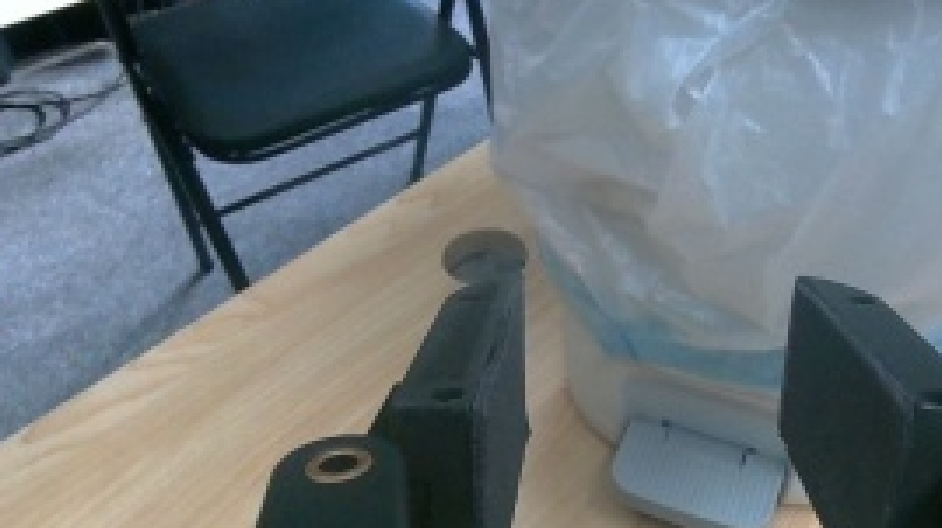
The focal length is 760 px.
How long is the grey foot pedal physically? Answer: 0.067 m.
